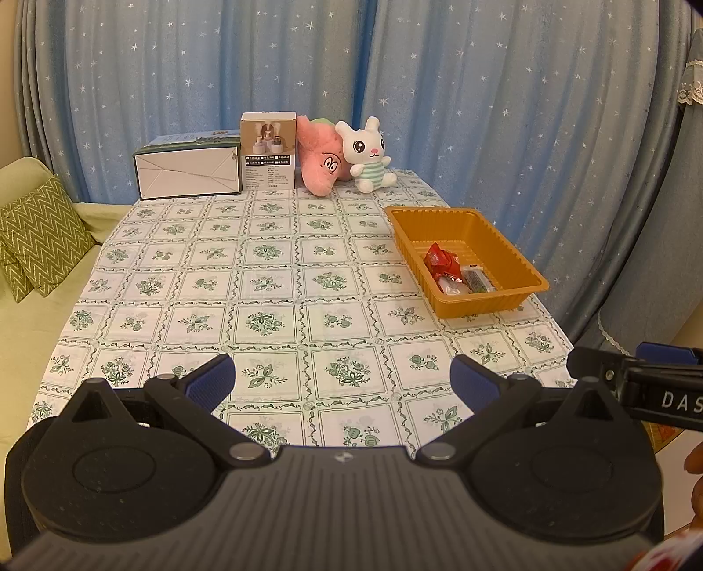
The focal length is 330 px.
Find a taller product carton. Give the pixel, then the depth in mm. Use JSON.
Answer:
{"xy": [268, 151], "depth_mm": 727}

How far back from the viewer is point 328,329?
1.443 feet

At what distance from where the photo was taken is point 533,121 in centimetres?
87.1

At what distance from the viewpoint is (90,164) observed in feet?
3.425

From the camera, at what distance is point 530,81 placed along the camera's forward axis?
769 millimetres

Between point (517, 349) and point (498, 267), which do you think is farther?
point (498, 267)

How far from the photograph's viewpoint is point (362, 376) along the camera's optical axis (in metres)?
0.383

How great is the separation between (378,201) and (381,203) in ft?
0.037

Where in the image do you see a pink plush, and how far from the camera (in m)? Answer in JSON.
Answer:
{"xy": [320, 160], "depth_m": 0.764}

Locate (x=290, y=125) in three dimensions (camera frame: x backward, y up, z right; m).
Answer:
(-0.700, 0.354, -0.121)

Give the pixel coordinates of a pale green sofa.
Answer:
(26,316)

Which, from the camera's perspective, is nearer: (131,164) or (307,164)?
(307,164)

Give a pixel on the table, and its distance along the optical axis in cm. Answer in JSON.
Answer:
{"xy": [263, 316], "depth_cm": 44.9}

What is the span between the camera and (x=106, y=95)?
0.884 m

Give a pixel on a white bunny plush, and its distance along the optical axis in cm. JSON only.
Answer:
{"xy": [367, 153], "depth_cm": 74.7}

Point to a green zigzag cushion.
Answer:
(41, 237)

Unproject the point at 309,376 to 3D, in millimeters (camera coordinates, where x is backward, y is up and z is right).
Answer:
(-378, -117, -40)

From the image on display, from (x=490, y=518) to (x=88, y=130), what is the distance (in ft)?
5.128

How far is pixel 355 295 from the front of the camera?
0.500m

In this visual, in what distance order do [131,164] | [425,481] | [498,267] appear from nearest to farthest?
[425,481] → [498,267] → [131,164]

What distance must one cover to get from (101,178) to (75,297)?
55.9cm

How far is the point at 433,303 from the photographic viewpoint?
470 mm

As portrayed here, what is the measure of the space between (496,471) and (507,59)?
3.669 ft
